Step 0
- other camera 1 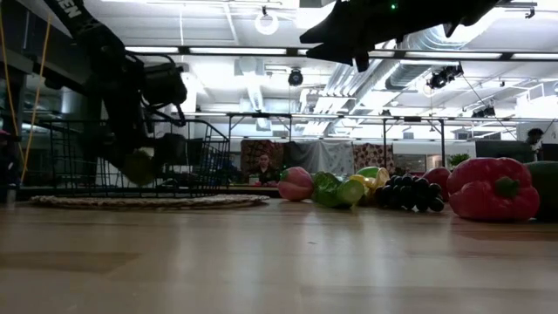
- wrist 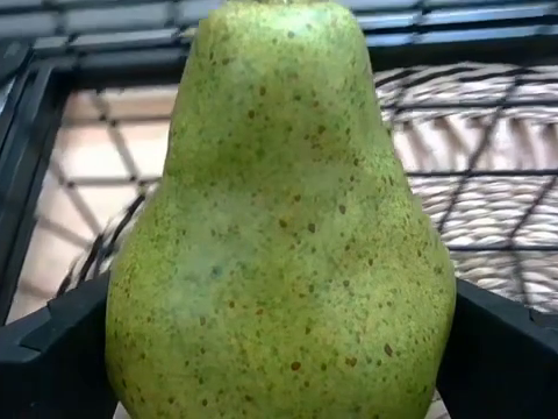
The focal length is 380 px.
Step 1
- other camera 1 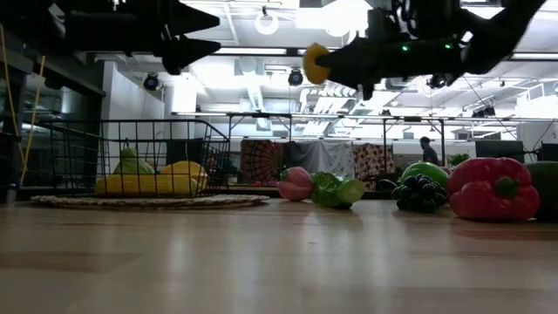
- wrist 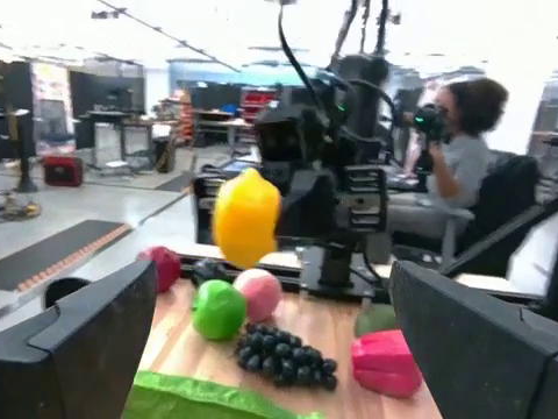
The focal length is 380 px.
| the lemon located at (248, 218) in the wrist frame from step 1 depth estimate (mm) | 216 |
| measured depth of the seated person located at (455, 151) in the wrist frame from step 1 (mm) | 1703 |
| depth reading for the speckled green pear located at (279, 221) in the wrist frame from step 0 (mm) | 65 |
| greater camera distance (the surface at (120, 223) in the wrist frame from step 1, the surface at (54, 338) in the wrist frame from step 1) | surface at (120, 223) in the wrist frame from step 1 |
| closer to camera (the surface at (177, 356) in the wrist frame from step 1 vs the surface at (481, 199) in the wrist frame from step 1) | surface at (177, 356) in the wrist frame from step 1 |
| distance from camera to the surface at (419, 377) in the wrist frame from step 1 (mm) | 444 |
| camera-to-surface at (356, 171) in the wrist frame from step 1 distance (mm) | 360 |
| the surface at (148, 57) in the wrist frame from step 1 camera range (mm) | 5281 |
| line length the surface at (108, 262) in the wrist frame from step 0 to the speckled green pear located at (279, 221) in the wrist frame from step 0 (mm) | 134 |
